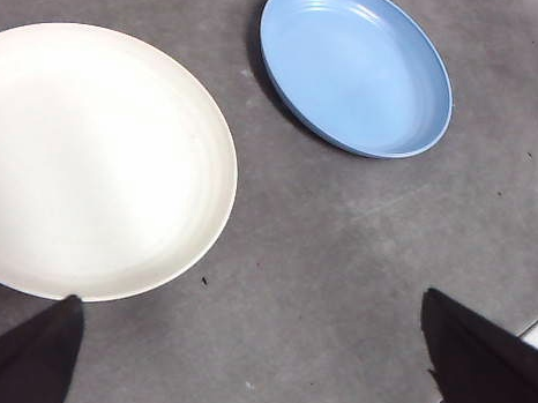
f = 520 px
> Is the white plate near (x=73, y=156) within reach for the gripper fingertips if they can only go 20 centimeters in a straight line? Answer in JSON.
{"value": false}
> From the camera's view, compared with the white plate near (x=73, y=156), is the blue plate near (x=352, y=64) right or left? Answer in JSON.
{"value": "right"}
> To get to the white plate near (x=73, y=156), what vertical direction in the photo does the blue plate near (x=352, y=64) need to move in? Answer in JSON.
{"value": "down"}
